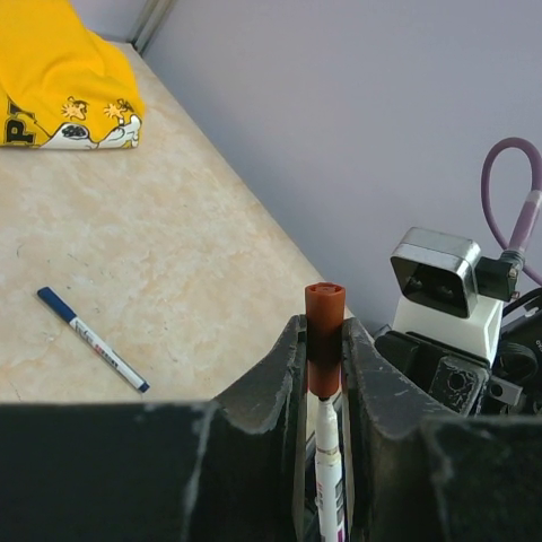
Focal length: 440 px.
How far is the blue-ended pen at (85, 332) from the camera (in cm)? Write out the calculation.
Physical span ≈ 14.0 cm
Edges: (40, 289), (145, 390)
Span in pixels = √((145 - 40)² + (390 - 289)²) = 146 px
Depth = focal length × physical span / span in pixels = 440 × 14.0 / 146 = 42.2 cm
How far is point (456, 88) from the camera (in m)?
0.658
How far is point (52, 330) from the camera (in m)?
0.416
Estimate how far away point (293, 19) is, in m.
0.721
